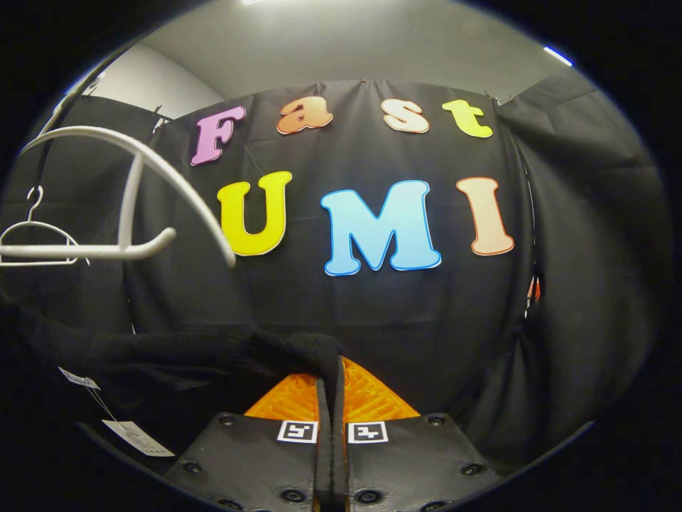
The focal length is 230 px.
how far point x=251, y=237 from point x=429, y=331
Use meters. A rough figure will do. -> Around 0.65 m.
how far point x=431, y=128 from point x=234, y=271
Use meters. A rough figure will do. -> Around 0.91 m.
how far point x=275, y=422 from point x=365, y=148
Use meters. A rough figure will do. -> Around 0.81 m.
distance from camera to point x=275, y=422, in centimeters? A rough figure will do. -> Around 6 cm.
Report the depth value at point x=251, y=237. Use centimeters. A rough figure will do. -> Around 70 cm.
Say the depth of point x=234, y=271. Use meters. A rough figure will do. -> Around 0.68 m.
